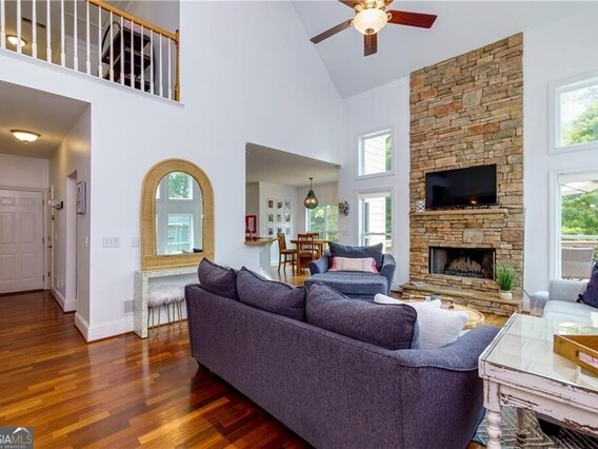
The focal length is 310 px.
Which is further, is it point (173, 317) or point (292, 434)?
point (173, 317)

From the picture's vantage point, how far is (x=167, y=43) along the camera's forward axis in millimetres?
4311

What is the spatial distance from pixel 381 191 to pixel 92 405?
5205mm

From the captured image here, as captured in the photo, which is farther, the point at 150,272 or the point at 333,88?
the point at 333,88

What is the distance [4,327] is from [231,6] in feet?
17.0

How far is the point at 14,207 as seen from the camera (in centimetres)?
539

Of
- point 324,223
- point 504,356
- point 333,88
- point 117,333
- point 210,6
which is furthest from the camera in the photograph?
point 324,223

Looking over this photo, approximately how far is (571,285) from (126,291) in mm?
4858

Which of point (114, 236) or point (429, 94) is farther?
point (429, 94)

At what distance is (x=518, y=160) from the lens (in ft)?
14.4

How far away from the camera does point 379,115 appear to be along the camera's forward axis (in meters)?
5.98

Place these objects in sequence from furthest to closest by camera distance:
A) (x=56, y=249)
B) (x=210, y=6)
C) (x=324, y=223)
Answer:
1. (x=324, y=223)
2. (x=56, y=249)
3. (x=210, y=6)

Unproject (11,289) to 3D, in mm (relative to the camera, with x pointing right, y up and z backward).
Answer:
(-4929, -1108, -5364)

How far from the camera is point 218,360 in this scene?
2326 mm

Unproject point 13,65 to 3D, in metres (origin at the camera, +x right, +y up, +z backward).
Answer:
(-2.64, 1.47, -2.89)

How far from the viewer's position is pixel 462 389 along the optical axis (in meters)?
1.30

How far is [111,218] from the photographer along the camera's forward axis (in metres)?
3.51

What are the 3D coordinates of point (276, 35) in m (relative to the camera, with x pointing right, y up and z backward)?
(-0.39, 3.26, -5.33)

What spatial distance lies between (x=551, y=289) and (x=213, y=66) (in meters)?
5.07

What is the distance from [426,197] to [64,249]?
5749mm

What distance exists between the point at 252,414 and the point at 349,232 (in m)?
4.76

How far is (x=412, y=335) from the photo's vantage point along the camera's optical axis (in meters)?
1.31

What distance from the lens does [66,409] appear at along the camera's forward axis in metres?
2.09
